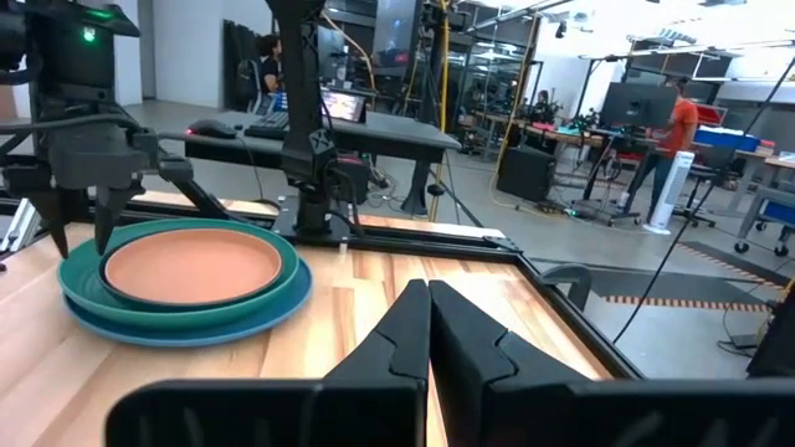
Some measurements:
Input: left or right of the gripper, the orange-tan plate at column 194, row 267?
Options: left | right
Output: left
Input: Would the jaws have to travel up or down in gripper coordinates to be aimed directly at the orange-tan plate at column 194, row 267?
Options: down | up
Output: down
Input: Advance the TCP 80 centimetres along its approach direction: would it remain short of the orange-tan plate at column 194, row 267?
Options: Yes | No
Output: No
